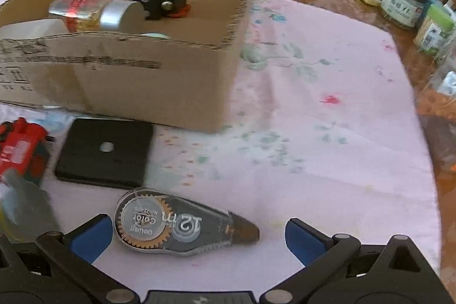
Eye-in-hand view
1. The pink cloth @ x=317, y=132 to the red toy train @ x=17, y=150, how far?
~0.224 m
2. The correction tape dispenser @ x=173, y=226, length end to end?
Estimated 0.083 m.
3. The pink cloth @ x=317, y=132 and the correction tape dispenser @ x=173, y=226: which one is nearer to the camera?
The correction tape dispenser is closer.
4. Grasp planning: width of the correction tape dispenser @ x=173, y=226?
Best guess: 0.033 m.
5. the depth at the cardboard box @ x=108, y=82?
Depth: 0.160 m.
